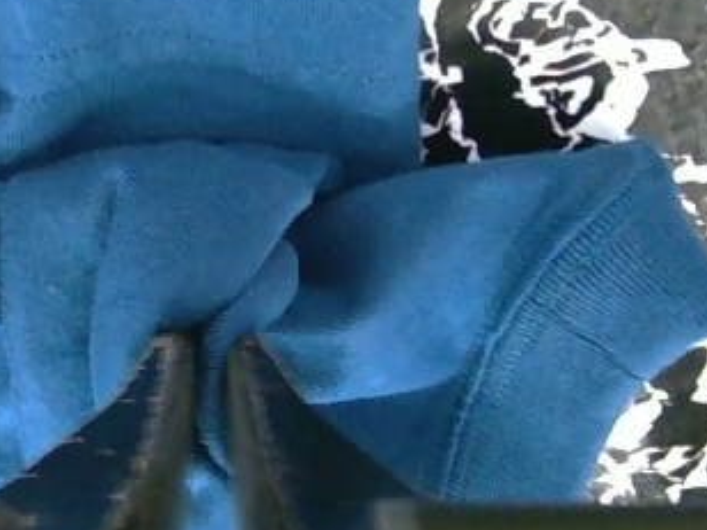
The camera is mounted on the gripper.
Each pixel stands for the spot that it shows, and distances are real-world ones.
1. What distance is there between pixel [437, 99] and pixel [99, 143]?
5.7 centimetres
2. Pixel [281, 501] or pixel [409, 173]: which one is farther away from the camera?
Pixel [409, 173]
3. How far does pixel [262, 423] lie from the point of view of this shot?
10.1 centimetres
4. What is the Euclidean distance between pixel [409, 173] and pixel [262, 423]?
6.5 centimetres
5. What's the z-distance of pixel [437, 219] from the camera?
14.4 centimetres
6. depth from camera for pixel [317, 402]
14.6 centimetres
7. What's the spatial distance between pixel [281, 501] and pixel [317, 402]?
6.7 centimetres
